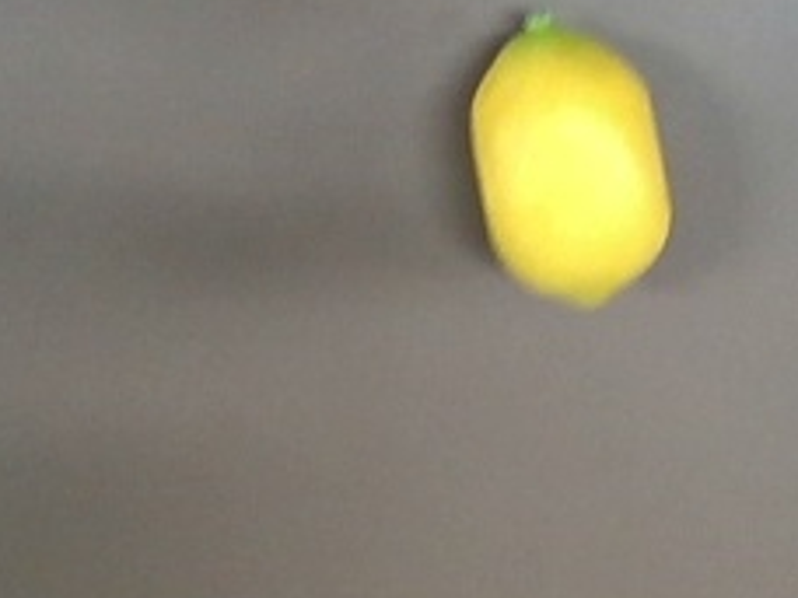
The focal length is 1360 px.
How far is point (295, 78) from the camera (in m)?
0.46
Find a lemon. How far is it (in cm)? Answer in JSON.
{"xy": [572, 180], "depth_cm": 39.9}
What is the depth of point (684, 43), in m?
0.45
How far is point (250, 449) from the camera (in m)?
0.48
